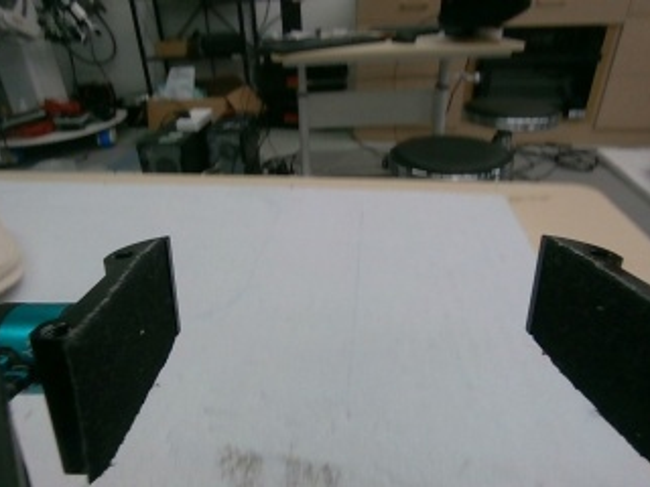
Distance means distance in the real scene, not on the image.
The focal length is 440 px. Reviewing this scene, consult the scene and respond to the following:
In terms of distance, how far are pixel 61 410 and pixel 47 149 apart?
3.277 m

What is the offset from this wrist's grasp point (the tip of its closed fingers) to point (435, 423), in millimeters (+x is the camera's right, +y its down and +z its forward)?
(44, 73, 83)

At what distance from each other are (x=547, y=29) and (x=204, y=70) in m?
2.117

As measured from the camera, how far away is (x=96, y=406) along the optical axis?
0.067m

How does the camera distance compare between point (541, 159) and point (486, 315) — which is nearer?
point (486, 315)

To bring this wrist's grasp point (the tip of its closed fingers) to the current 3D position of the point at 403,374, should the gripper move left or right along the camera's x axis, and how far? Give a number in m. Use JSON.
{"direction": "right", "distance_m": 0.034}

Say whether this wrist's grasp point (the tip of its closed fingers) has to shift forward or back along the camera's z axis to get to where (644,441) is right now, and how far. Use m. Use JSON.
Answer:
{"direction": "back", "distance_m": 0.040}

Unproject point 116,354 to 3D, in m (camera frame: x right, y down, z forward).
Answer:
(-0.035, 0.019, 0.073)

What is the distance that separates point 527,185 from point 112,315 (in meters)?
0.462

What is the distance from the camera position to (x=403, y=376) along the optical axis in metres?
0.220

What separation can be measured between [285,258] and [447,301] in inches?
4.53

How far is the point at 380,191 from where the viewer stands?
1.363 feet

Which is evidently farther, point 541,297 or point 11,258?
point 11,258

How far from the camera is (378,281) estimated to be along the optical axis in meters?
0.292

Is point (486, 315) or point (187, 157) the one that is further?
point (187, 157)

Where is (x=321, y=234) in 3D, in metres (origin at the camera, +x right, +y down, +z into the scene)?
(-0.003, -0.007, 0.348)

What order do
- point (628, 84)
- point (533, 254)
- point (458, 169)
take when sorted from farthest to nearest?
point (628, 84), point (458, 169), point (533, 254)

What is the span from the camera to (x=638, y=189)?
205.7cm

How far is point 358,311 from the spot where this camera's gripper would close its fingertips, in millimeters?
156

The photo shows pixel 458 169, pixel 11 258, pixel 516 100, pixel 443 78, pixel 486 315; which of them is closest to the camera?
pixel 486 315

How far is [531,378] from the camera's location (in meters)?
0.217

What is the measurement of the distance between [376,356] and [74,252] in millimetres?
246

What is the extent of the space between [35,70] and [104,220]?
2.951 metres

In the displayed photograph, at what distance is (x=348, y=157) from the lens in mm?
2464

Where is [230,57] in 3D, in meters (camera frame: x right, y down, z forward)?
(-0.638, -1.255, 2.946)

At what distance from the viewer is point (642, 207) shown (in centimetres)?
198.6

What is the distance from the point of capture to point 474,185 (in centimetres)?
42.7
